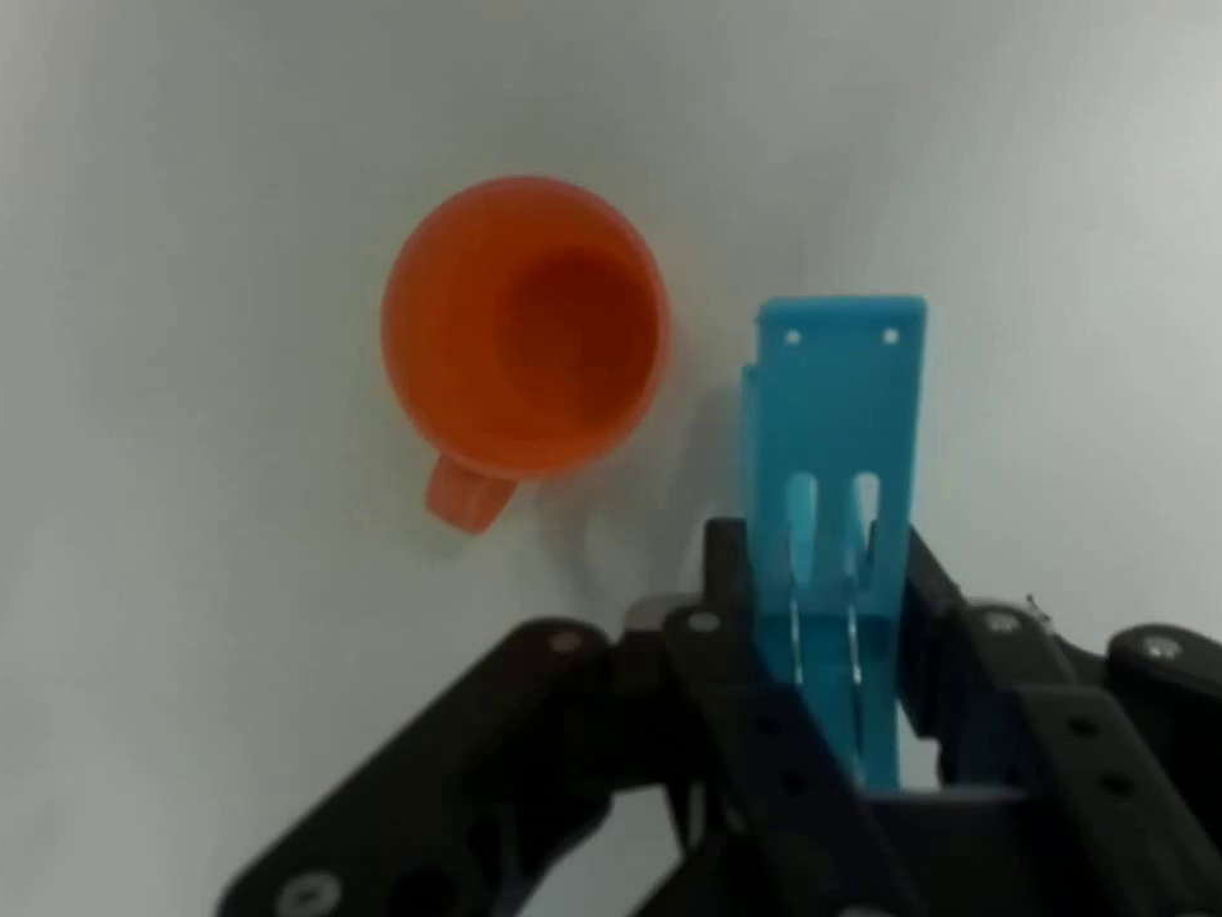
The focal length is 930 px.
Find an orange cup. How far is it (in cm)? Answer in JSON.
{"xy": [560, 357], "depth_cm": 21.7}
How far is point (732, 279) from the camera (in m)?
0.21
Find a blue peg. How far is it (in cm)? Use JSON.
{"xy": [840, 406], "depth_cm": 13.4}
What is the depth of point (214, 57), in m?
0.23
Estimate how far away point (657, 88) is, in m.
0.21
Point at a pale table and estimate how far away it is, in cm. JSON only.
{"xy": [1158, 320], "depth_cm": 19.2}
